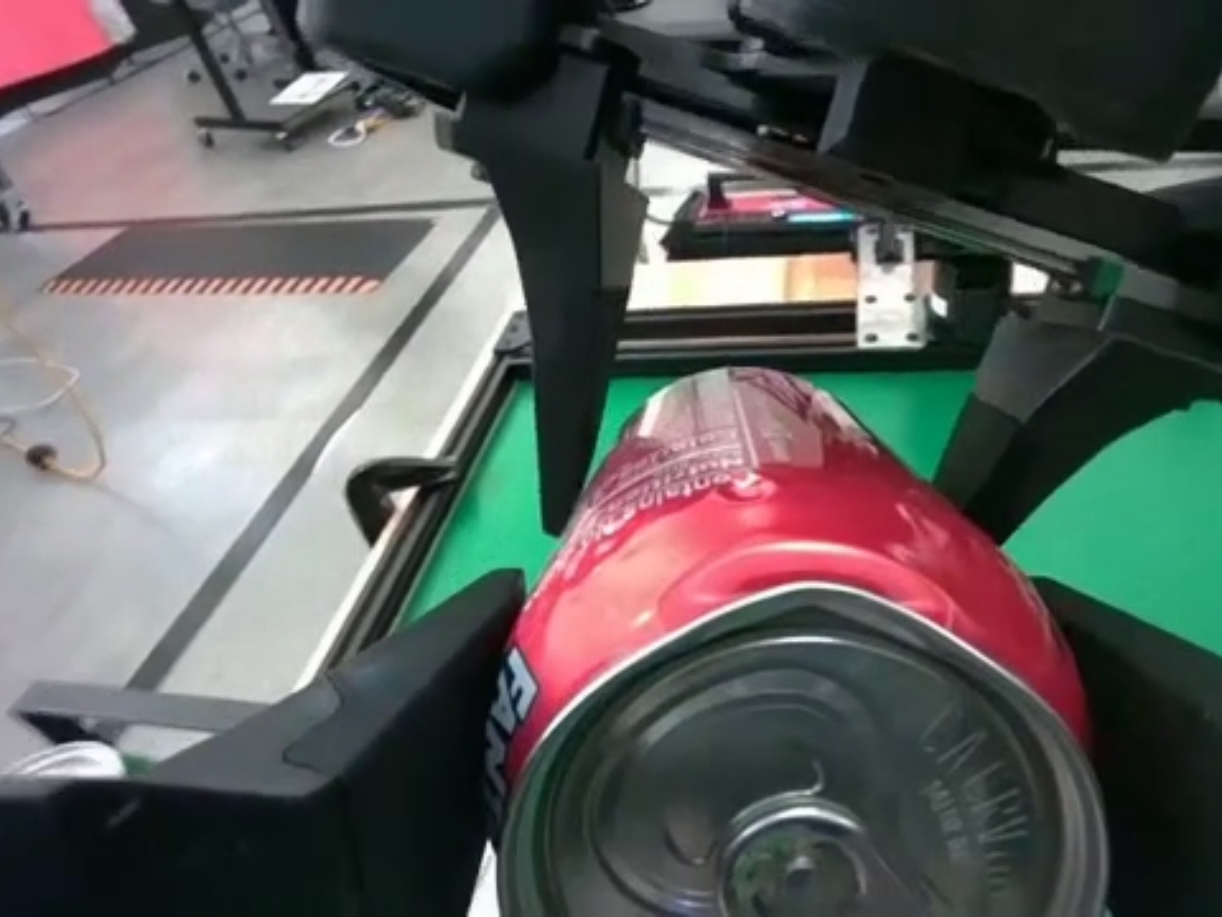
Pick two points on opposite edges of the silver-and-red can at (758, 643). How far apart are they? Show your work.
Physical size: about 5.4 cm
Endpoints: (512, 643), (1062, 643)
Size in pixels = 1062 - 512 = 550 px
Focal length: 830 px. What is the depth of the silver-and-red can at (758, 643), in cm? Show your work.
Depth = focal length * physical size / size in pixels = 830 * 5.4 / 550 = 8.1 cm
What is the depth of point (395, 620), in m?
0.50
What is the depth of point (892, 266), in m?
0.68
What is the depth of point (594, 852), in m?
0.08
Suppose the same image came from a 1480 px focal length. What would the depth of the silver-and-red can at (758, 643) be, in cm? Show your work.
Depth = focal length * physical size / size in pixels = 1480 * 5.4 / 550 = 14.5 cm
